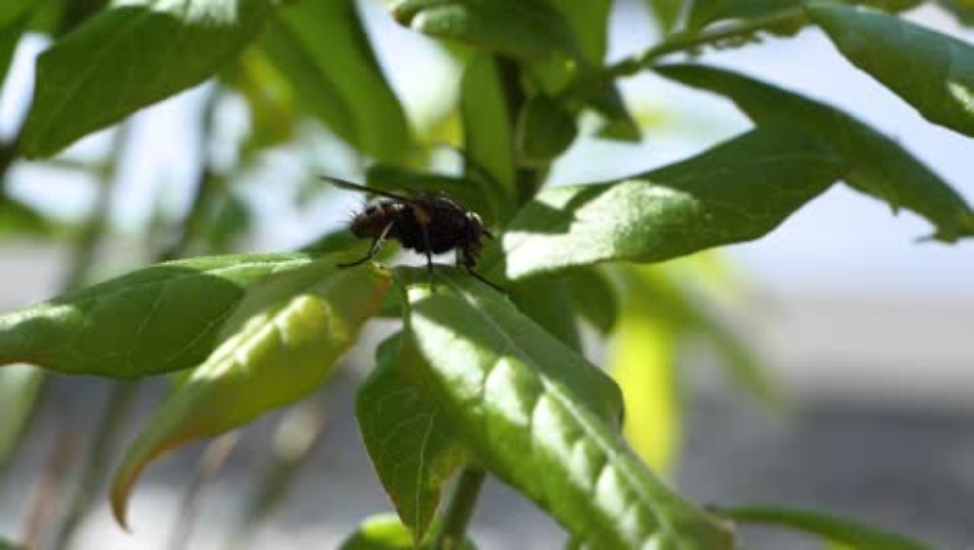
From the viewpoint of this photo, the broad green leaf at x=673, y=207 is 0.17m away.
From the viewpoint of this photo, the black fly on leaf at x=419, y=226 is 0.17m away.
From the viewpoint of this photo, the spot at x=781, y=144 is 0.17m away.
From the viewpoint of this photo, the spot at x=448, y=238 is 0.17m away.
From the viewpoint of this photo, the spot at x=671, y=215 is 0.17m away.
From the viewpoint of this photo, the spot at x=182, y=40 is 0.18m away.
